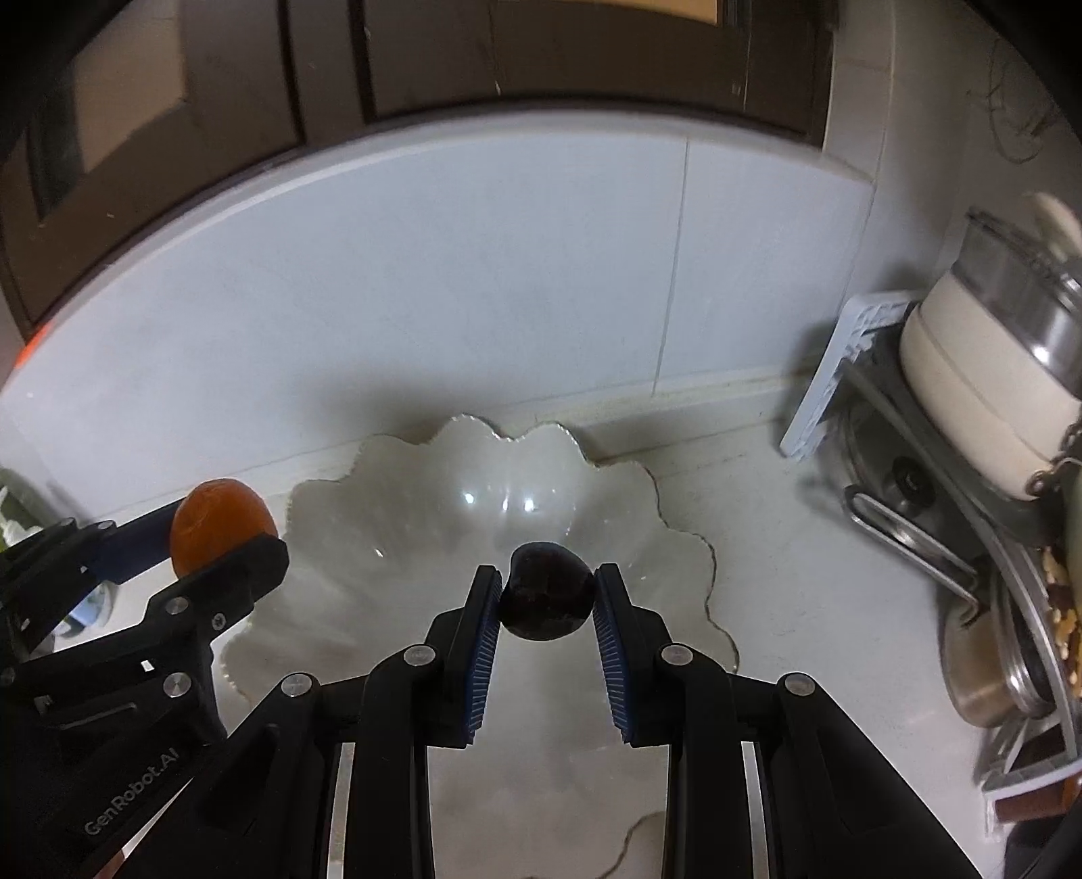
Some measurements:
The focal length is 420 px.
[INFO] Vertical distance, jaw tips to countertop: 14.5 cm
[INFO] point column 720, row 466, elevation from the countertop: 0.0 cm
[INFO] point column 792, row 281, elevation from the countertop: 15.0 cm
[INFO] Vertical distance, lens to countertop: 26.8 cm
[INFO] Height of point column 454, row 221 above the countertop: 20.3 cm
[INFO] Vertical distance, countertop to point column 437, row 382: 9.7 cm
